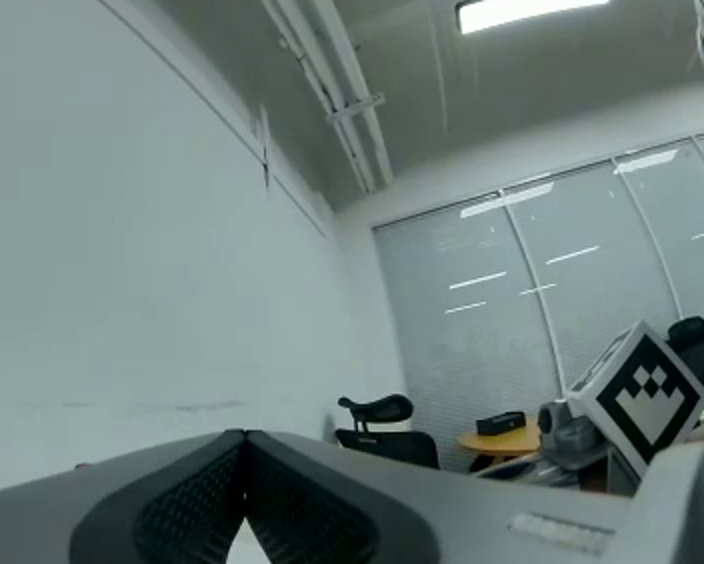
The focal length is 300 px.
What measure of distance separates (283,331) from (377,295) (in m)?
1.36

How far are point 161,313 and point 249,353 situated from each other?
353 mm

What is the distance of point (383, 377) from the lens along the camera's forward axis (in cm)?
219.1

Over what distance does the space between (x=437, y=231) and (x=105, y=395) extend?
243.2cm

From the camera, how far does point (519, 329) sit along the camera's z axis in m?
2.15

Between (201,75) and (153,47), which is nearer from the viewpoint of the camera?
(153,47)

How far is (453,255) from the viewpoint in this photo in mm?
2391

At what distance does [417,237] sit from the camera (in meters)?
2.50

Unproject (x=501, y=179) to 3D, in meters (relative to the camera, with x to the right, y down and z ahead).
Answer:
(1.212, -0.797, 2.429)

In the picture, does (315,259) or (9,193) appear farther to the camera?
(315,259)

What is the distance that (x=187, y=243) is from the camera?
67.8 cm

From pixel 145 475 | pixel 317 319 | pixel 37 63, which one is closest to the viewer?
pixel 145 475

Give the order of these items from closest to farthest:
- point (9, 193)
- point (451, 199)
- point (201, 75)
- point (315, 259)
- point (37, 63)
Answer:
point (9, 193)
point (37, 63)
point (201, 75)
point (315, 259)
point (451, 199)

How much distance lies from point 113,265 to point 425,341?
2.11m

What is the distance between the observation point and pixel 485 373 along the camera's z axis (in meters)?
2.12

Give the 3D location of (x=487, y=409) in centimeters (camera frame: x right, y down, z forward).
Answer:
(96.1, 83.9, 205.5)

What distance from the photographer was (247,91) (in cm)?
145.7

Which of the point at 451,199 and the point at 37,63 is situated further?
the point at 451,199

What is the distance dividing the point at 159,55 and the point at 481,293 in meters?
2.32

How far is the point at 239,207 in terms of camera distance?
997 mm

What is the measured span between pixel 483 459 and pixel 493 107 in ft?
8.94

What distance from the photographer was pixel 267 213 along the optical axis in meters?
1.23

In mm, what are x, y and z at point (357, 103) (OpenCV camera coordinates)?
(85, -1080, 1755)
